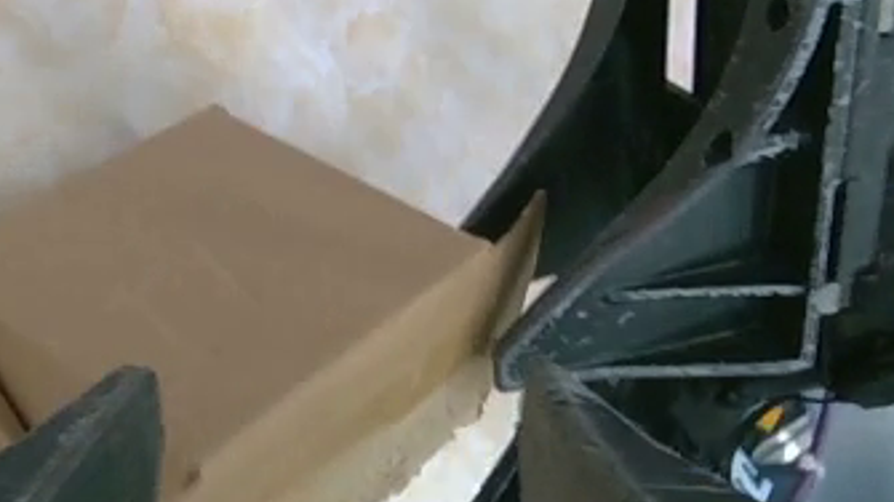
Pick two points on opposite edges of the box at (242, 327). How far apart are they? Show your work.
True size ≈ 11.7 cm
Edges: (107, 164), (381, 495)
Apparent size = √((381 − 107)² + (495 − 164)²) = 430 px
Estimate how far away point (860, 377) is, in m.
0.437
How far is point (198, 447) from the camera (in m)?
0.209
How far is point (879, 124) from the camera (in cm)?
24.5
